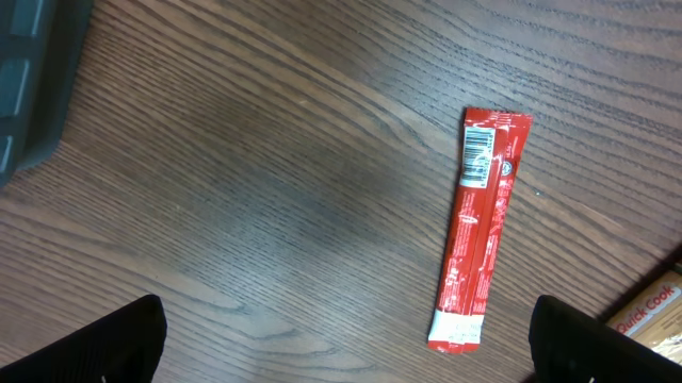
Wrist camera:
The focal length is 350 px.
What's the camera depth reading for the spot at pixel column 439, row 219 (centimeters)? A rough figure will do. Say it as you would aloud.
Twenty-one centimetres.
Is the spot at pixel column 289, row 80 nearer to the point the photo was taken from than the spot at pixel column 364, row 322? Yes or no?
Yes.
Could you work out the distance between the spot at pixel column 439, row 219 and the spot at pixel column 292, row 185 (centimeters)? A rough figure will do. Say it as you would aloud.
Nine centimetres.
What's the 3D distance the spot at pixel column 84, row 69 to the spot at pixel column 250, row 127 (centimeters)? A rough figure will do. Say it as you would aloud.
Ten centimetres.
